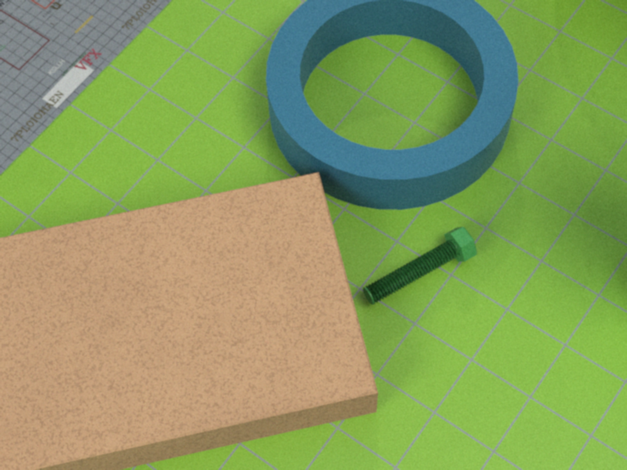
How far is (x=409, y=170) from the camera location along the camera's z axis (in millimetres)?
458

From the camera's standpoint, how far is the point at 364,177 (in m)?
0.46

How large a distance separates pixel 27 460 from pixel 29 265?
0.08 meters

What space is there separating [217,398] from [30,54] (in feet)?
3.09

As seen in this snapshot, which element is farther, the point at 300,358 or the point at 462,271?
the point at 462,271

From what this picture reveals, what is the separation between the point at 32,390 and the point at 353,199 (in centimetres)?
14.8

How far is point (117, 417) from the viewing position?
1.357ft

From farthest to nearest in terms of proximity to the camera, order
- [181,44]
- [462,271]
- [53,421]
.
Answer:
[181,44]
[462,271]
[53,421]

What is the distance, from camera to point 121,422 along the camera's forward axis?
0.41 m

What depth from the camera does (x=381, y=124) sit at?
497 millimetres

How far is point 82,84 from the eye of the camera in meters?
1.26

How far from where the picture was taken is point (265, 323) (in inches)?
16.92

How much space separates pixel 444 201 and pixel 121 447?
165mm

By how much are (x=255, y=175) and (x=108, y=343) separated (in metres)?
0.10

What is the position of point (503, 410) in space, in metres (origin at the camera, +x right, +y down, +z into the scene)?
(0.071, 0.065, 0.435)

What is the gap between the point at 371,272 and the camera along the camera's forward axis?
0.46 metres

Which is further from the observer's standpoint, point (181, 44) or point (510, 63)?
point (181, 44)

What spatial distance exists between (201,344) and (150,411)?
0.03m

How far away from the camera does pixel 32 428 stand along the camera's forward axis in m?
0.41

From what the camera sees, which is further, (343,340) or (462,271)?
(462,271)

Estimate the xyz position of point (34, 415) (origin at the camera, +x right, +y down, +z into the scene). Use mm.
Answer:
(-100, 64, 415)

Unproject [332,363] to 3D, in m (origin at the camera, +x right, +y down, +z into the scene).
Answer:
(0.007, 0.046, 0.422)

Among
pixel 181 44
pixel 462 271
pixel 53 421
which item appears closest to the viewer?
pixel 53 421
